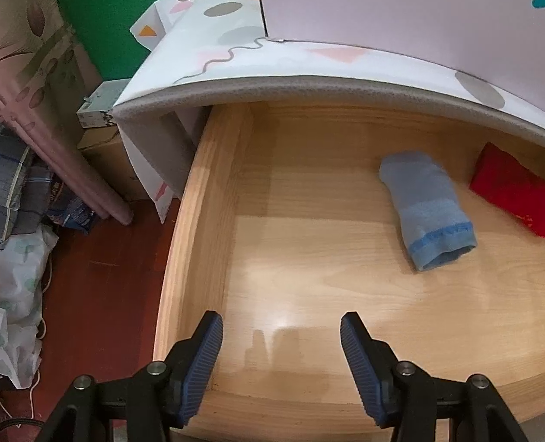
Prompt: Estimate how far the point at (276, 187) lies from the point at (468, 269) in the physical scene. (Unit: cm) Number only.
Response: 19.0

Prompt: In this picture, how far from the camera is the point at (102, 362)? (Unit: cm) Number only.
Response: 47.4

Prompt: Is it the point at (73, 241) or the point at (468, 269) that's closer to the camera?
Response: point at (468, 269)

